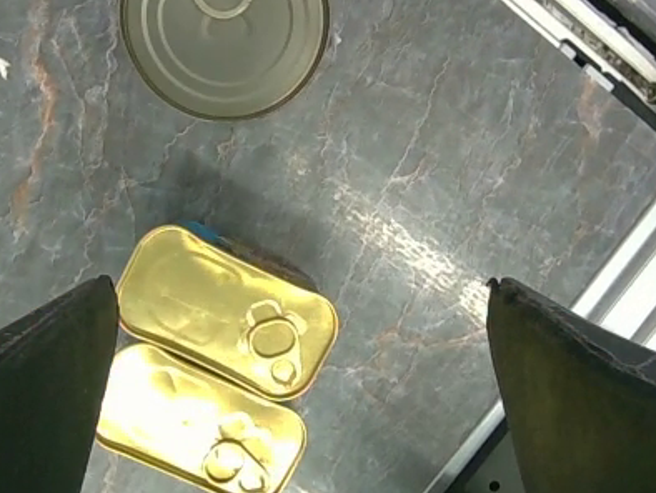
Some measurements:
point-to-point distance the dark round can at (223, 12)–pixel (593, 14) = 269 mm.
pixel (492, 80) depth estimate = 346 mm.
range pixel (79, 55) to pixel (620, 70) = 320 mm.
distance pixel (109, 124) to pixel (543, 472) = 279 mm.
